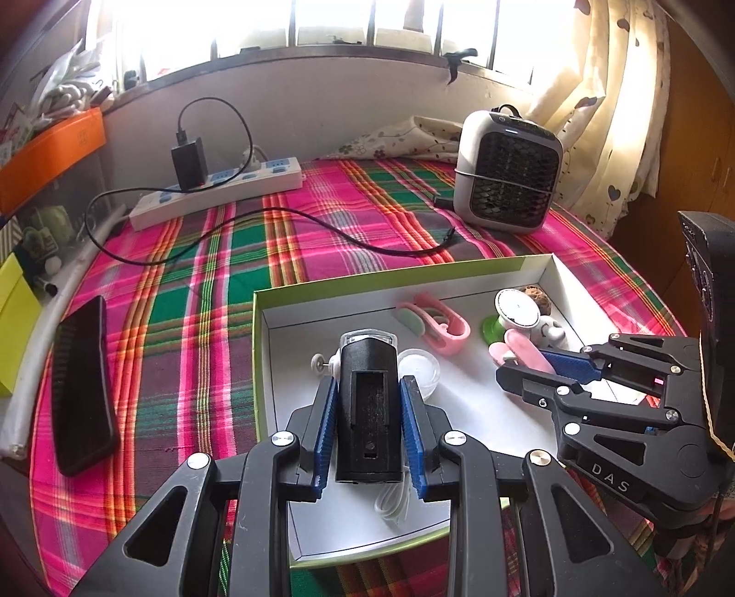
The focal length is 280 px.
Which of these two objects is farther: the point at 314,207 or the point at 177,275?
the point at 314,207

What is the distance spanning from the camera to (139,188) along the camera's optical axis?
354 millimetres

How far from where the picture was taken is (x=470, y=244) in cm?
26.2

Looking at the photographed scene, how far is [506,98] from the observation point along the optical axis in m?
0.449

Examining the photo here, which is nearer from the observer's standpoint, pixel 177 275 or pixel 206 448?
pixel 206 448

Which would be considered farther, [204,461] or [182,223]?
[182,223]

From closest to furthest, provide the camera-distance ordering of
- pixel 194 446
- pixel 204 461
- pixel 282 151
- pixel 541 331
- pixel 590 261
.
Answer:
pixel 204 461
pixel 194 446
pixel 541 331
pixel 590 261
pixel 282 151

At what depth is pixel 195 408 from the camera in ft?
0.462

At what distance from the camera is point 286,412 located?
0.144m

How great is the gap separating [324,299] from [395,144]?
38.0cm

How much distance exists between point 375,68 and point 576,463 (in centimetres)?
57.8

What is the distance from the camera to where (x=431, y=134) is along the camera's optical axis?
430mm

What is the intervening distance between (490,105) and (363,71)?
0.967 ft

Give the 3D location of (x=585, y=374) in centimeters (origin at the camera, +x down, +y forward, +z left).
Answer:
(3.6, 12.6, -12.7)

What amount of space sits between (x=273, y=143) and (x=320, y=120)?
0.093 meters

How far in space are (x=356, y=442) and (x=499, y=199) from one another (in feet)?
0.893

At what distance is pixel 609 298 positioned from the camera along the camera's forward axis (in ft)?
0.757

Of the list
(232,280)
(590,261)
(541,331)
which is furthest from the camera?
(590,261)

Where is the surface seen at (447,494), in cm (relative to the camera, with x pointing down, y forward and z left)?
(5.0, 6.5, -2.2)

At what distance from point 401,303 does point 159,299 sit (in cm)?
20.4

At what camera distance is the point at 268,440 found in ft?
0.251

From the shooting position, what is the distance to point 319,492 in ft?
0.216

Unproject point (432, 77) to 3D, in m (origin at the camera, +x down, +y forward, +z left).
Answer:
(-0.454, 0.396, -0.126)
